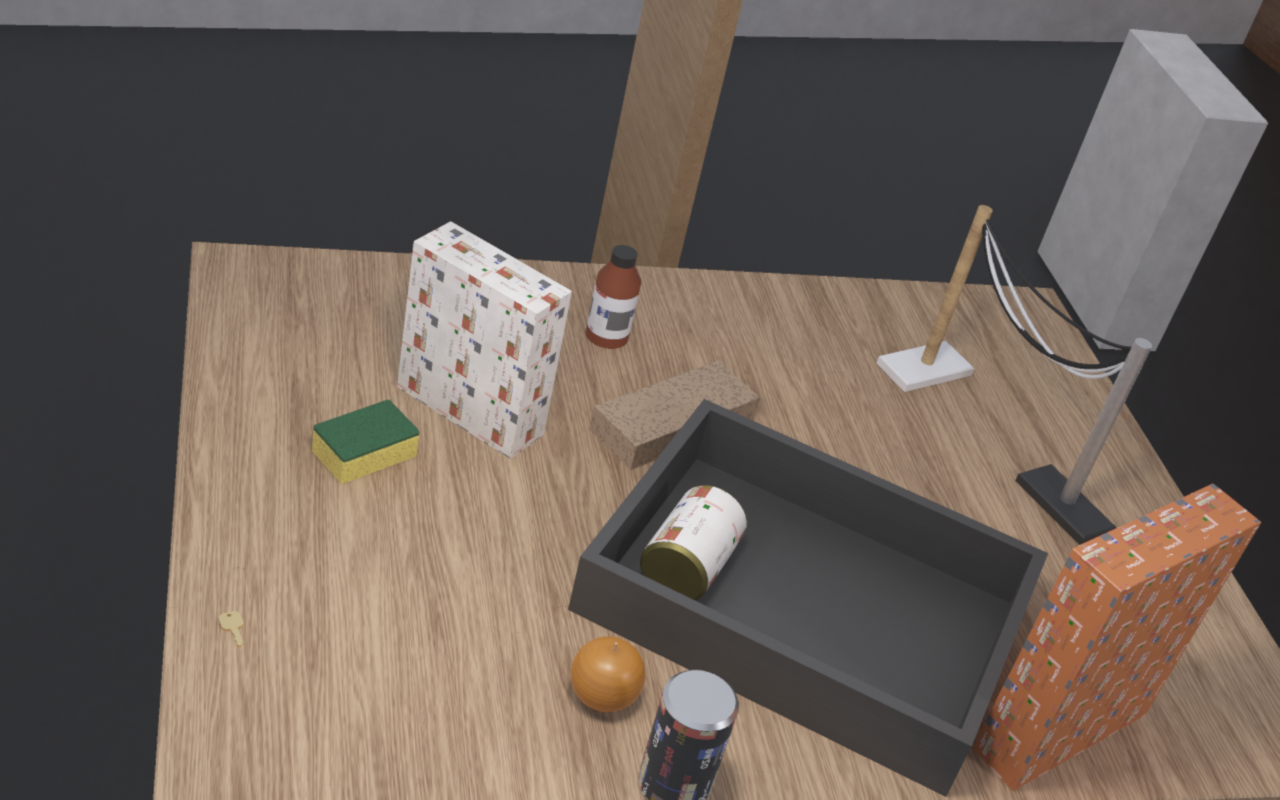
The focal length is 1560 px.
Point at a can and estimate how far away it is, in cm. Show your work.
Location: (695, 541)
Opposite edges: (665, 585), (726, 493)
Span in pixels = √((726 - 665)² + (585 - 493)²) = 110 px
Actual span ≈ 11.6 cm
Depth = focal length · actual span / span in pixels = 1560 · 11.6 / 110 = 164.5 cm
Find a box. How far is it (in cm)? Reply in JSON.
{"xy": [1112, 632], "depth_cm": 135.0}
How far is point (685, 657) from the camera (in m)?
1.501
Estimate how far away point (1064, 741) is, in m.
1.465
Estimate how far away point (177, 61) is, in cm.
396.4
